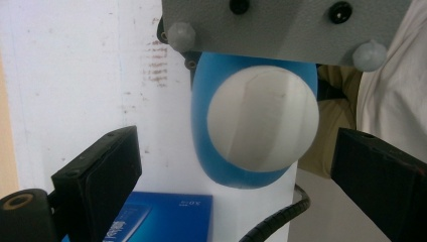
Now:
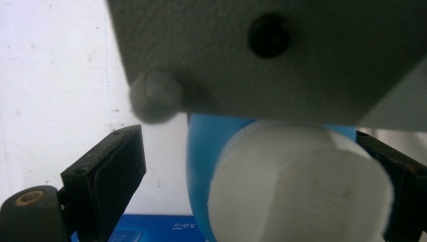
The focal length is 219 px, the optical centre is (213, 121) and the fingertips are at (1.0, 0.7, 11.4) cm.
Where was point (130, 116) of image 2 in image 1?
[141, 98]
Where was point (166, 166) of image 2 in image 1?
[174, 148]
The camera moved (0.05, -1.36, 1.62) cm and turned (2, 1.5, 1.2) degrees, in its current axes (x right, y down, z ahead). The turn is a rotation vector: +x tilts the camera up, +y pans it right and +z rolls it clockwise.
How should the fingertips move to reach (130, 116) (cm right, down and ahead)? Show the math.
Match in image 1: (141, 98)
Lens distortion: small
With the camera's turn undone = (141, 98) rotated by (-2, -1.5, -1.2) degrees = (134, 107)
Parallax in y = 107 - 116 = -9 px, too small to triangulate
Depth ≈ 34.3 cm
Right of the camera = (x - centre x) * depth / focal length = (130 - 213) * 34.3 / 219 = -13.0 cm
Down from the camera = (y - centre y) * depth / focal length = (116 - 121) * 34.3 / 219 = -0.8 cm
From the fingertips = (right, down, depth) - fingertips = (-13.0, -0.8, 34.3) - (1.0, 0.7, 11.4) = (-14.0, -1.5, 22.9) cm
Between the fingers? no
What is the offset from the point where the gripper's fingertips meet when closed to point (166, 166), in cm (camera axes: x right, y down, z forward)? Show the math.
Match in image 1: (174, 148)
Lens distortion: small
With the camera's turn undone = (174, 148) rotated by (-2, -1.5, -1.2) degrees = (169, 157)
Parallax in y = 157 - 166 = -9 px, too small to triangulate
Depth ≈ 35.2 cm
Right of the camera = (x - centre x) * depth / focal length = (166 - 213) * 35.2 / 219 = -7.6 cm
Down from the camera = (y - centre y) * depth / focal length = (166 - 121) * 35.2 / 219 = 7.2 cm
From the fingertips = (right, down, depth) - fingertips = (-7.6, 7.2, 35.2) - (1.0, 0.7, 11.4) = (-8.6, 6.5, 23.8) cm
Between the fingers? no
